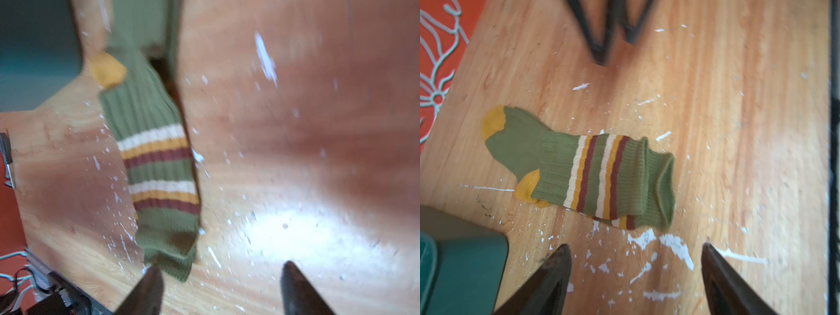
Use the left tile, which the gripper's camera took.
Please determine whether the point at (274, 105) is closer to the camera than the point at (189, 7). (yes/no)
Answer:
Yes
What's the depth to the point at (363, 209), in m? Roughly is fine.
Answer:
0.11 m
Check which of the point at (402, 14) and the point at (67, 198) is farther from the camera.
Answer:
The point at (67, 198)
